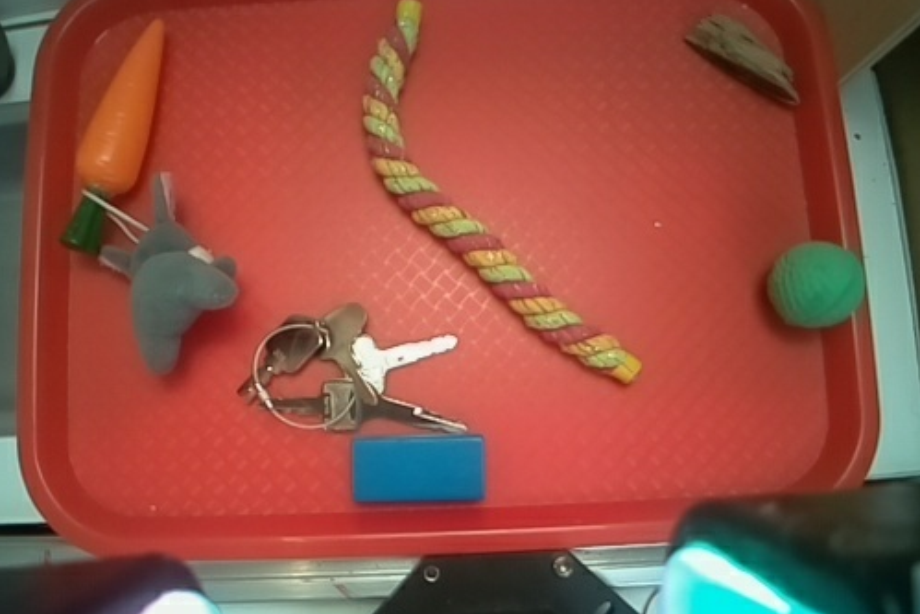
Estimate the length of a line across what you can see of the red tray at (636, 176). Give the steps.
True size: about 40.7 cm
Edge pixels: (25, 268), (856, 230)
Size in pixels = sqrt((856 - 25)^2 + (268 - 230)^2) = 832 px
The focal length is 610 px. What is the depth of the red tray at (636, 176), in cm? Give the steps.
Distance = focal length * true size / size in pixels = 610 * 40.7 / 832 = 29.8 cm
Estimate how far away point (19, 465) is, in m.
0.272
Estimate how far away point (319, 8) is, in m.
0.307
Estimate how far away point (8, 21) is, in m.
0.307
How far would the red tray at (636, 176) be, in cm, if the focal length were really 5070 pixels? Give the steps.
Distance = focal length * true size / size in pixels = 5070 * 40.7 / 832 = 248.0 cm
